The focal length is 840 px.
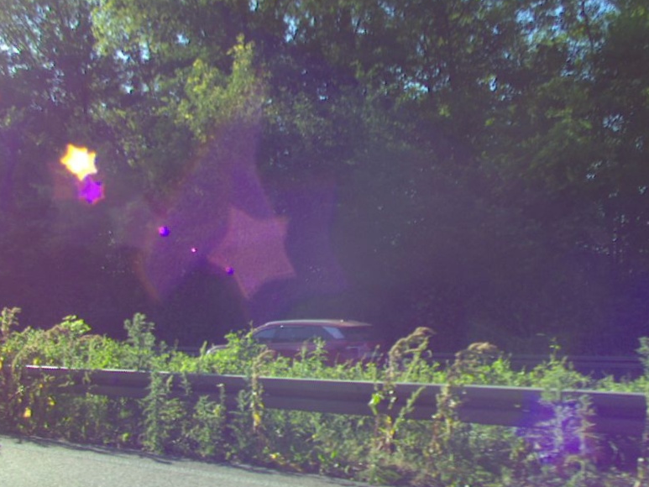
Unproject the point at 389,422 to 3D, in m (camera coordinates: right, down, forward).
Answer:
(0.64, 1.72, 8.20)

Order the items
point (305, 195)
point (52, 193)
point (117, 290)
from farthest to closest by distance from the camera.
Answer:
point (52, 193) → point (117, 290) → point (305, 195)

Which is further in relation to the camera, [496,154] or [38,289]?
[38,289]

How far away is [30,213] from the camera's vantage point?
125ft

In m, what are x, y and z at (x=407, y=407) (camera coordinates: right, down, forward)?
(0.69, 1.33, 6.92)

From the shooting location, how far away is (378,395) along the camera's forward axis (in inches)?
290

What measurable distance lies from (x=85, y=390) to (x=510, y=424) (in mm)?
5313

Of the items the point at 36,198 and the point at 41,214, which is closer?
the point at 36,198

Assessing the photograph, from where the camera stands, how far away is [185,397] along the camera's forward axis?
8.58 m

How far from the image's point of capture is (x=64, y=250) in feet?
116

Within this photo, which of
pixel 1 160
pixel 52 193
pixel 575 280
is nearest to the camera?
pixel 575 280

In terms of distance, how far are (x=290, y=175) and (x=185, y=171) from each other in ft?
19.2

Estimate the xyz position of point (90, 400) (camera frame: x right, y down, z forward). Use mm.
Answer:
(-2839, 1848, 9943)

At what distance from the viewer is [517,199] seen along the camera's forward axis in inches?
1036

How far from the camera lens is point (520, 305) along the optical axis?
2655cm

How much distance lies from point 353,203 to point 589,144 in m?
7.97

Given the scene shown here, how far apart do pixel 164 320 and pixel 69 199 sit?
675cm

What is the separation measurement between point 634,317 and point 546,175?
4.93 meters

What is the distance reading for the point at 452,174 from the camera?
2841cm

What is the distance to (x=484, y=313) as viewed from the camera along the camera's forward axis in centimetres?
2683

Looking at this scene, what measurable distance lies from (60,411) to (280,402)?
340cm

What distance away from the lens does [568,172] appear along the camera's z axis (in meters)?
24.5

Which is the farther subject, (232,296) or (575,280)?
(232,296)
